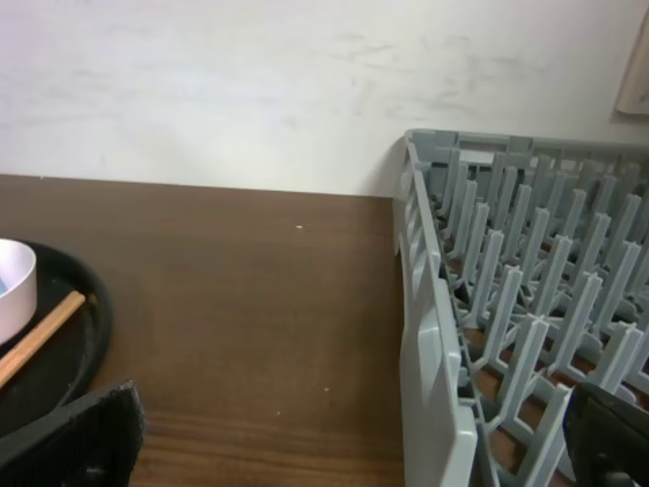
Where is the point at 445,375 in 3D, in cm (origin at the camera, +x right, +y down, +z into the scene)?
(5.5, 6.0, 19.6)

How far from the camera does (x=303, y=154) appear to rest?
602mm

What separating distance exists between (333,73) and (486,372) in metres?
0.396

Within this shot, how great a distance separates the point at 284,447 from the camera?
278 millimetres

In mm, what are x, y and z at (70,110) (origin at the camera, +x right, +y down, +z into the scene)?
(-334, -176, 594)

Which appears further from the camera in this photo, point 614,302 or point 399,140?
point 399,140

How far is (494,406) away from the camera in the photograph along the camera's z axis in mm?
293

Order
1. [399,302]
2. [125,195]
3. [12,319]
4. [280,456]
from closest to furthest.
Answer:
[280,456] → [12,319] → [399,302] → [125,195]

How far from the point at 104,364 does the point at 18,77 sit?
0.449 metres

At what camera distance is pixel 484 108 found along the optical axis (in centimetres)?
55.6

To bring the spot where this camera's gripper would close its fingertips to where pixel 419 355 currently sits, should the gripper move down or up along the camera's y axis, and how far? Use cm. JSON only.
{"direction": "down", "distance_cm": 3.2}

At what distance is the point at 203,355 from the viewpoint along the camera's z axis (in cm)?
34.7

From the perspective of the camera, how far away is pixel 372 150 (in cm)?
59.3

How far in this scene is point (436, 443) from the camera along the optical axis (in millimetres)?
196

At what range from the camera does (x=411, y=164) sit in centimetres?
43.9

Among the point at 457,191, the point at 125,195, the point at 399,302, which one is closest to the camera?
the point at 399,302

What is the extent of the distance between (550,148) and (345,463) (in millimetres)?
478

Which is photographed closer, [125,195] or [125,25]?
[125,25]

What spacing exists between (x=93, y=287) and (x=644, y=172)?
613 millimetres

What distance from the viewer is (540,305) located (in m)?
0.365

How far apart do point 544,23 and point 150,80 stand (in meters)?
0.489

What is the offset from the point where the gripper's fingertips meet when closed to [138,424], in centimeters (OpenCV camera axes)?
(-4.6, 0.5, 0.3)

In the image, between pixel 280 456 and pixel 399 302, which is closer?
pixel 280 456

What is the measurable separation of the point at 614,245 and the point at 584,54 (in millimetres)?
244

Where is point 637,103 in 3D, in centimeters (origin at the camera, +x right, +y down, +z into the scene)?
(39.8, -17.8, 53.1)

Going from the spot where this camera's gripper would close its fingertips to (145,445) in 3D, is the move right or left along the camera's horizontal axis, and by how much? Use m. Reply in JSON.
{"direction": "left", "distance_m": 0.116}

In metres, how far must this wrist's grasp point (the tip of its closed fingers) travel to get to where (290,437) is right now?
0.211
